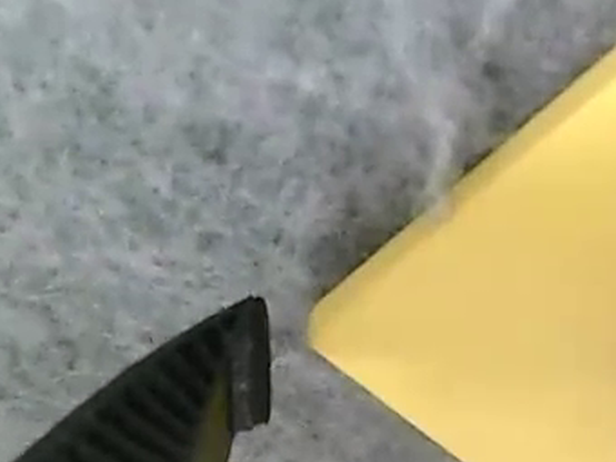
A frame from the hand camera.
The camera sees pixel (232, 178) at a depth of 13cm.
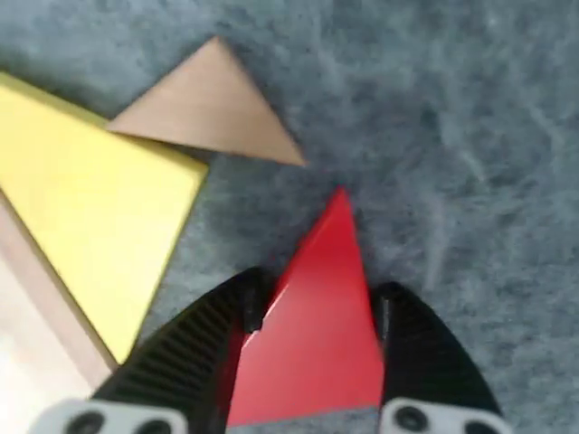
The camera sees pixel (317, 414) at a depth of 13cm.
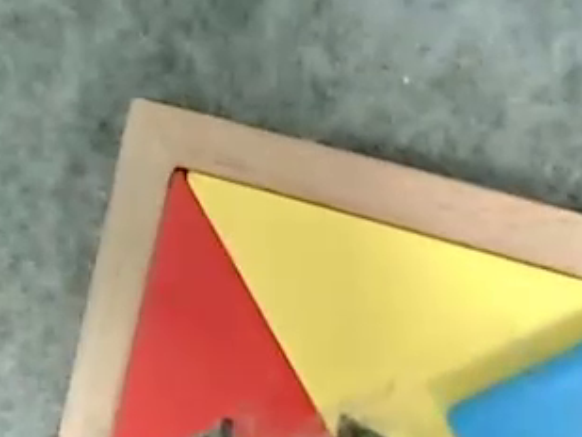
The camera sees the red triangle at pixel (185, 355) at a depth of 15cm.
